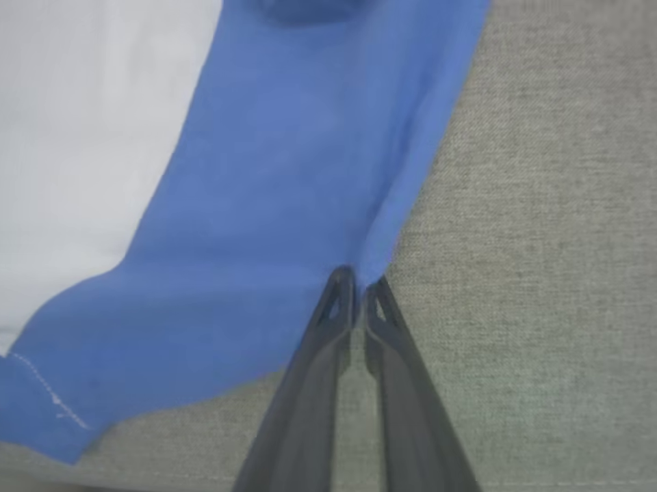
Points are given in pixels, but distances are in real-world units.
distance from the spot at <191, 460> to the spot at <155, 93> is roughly 13.8 cm
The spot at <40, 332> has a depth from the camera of 13.0 cm.
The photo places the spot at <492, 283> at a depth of 10.9 cm.
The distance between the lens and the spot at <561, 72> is 10.7 cm.
